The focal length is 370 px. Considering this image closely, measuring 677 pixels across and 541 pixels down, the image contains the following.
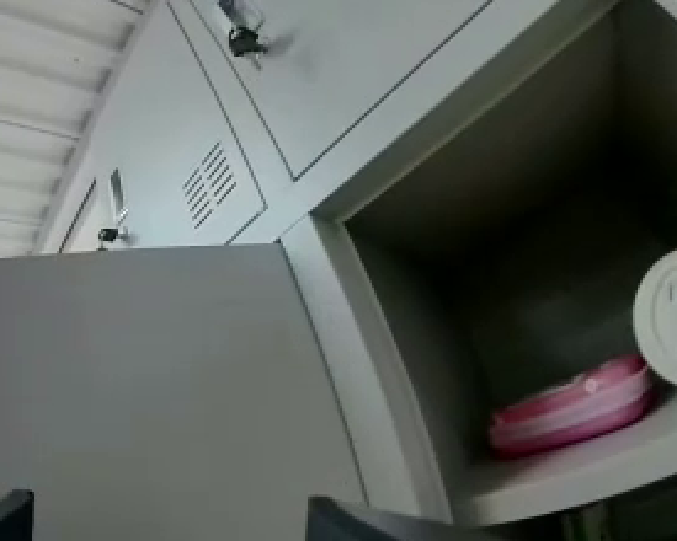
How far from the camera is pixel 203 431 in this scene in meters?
0.17

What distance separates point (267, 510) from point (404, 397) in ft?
0.34

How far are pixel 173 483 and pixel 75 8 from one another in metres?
1.76

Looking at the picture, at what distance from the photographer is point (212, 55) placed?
0.37 metres

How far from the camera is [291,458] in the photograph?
19.8cm

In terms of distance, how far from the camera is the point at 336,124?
10.60 inches

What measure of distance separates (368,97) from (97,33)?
1.63 m

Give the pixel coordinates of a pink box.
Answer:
(569, 411)

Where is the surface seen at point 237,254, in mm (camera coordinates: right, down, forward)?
(-68, -12, 254)

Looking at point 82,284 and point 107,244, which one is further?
point 107,244

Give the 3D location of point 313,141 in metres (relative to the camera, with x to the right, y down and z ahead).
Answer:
(-0.014, -0.095, 0.279)

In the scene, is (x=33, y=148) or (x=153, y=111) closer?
(x=153, y=111)

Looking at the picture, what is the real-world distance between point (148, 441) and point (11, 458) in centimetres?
6.8

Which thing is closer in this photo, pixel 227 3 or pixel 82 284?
pixel 82 284

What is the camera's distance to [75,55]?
1228mm

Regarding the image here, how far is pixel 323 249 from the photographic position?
260mm

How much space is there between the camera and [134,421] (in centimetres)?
15.2

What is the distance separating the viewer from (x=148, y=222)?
0.40 metres
